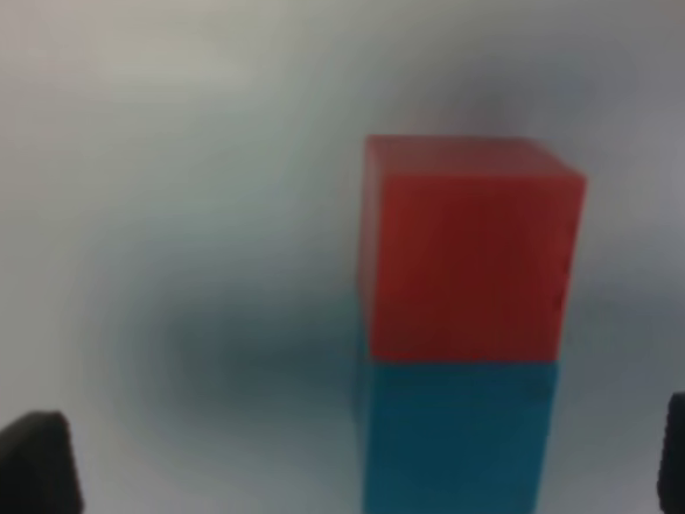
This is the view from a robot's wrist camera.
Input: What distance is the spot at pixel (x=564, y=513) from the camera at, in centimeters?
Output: It's 22 centimeters away.
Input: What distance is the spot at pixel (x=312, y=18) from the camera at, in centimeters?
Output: It's 16 centimeters away.
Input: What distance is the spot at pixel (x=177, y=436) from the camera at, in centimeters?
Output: It's 19 centimeters away.
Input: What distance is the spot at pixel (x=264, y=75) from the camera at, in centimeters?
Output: It's 17 centimeters away.
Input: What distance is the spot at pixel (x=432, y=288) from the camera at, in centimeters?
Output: It's 14 centimeters away.
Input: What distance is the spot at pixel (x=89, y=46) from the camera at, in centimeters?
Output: It's 16 centimeters away.
